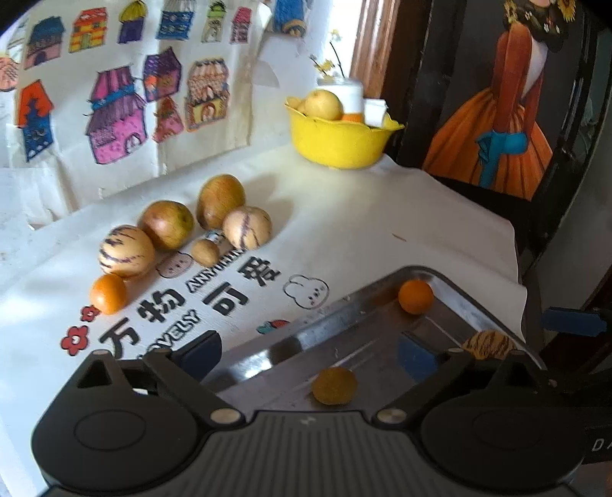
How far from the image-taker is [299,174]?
44.8cm

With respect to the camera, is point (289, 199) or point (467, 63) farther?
point (467, 63)

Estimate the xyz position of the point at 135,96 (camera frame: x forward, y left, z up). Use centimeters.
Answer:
(23.8, 19.9, 19.5)

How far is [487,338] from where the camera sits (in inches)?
7.30

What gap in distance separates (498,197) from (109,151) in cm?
115.2

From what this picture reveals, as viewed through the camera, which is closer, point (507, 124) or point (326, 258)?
point (326, 258)

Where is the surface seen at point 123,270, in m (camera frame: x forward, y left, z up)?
(0.209, 0.161, -0.005)

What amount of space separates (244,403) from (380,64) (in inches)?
23.94

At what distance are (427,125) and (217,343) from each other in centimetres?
82.9

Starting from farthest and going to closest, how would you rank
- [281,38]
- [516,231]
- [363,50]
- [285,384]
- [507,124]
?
[516,231]
[507,124]
[363,50]
[281,38]
[285,384]

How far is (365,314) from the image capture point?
0.25 m

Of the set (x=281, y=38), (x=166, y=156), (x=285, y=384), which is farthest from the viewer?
(x=281, y=38)

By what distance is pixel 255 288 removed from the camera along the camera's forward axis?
0.840ft

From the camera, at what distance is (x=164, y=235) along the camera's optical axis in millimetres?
244

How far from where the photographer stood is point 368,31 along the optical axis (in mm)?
420

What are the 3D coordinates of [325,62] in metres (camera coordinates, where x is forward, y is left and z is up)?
(0.443, -0.033, 0.391)

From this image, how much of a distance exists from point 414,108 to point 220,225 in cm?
66.8

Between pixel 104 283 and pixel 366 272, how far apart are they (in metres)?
0.25

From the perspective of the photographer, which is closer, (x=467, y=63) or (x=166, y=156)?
(x=166, y=156)

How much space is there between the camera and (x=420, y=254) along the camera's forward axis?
0.33m

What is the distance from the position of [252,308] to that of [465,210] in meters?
0.42

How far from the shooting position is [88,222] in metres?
0.27

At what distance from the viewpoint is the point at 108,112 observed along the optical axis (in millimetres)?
222
